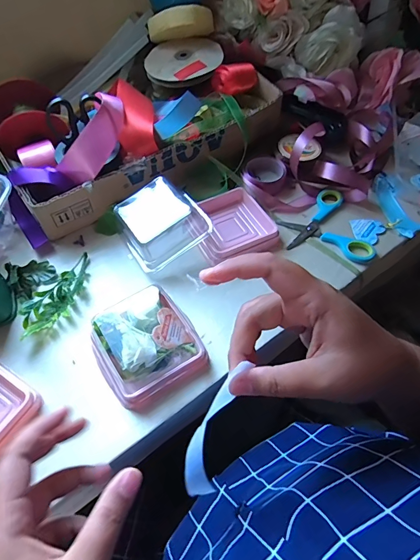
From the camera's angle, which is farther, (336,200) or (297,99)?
(297,99)

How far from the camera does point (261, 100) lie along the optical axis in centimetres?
53.6

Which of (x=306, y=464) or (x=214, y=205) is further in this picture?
(x=214, y=205)

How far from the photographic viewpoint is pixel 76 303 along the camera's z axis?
40.6 centimetres

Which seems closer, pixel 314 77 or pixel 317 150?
pixel 317 150

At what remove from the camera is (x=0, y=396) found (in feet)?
1.135

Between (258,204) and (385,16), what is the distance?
0.464 meters

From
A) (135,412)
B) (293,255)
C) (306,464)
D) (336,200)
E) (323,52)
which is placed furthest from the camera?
(323,52)

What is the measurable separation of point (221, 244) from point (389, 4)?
0.540 metres

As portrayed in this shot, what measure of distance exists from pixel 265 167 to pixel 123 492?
0.426 metres

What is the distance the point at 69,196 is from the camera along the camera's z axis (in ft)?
1.360

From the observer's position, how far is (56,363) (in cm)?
36.3

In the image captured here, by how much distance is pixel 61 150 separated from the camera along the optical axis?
42.4cm

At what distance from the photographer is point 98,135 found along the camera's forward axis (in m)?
0.412

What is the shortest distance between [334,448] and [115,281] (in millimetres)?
281

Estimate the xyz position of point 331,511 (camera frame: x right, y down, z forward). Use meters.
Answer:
(0.074, 0.141, 0.229)

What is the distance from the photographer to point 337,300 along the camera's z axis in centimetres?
22.8

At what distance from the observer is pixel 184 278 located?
0.425m

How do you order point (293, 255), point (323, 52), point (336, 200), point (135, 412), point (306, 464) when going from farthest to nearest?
1. point (323, 52)
2. point (336, 200)
3. point (293, 255)
4. point (135, 412)
5. point (306, 464)

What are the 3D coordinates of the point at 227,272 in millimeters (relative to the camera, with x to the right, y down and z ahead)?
(11, -5, 229)

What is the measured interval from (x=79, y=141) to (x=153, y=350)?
25.4 centimetres

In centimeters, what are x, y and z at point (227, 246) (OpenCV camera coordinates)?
(2.1, -4.1, 44.3)

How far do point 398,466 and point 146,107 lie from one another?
0.455 m
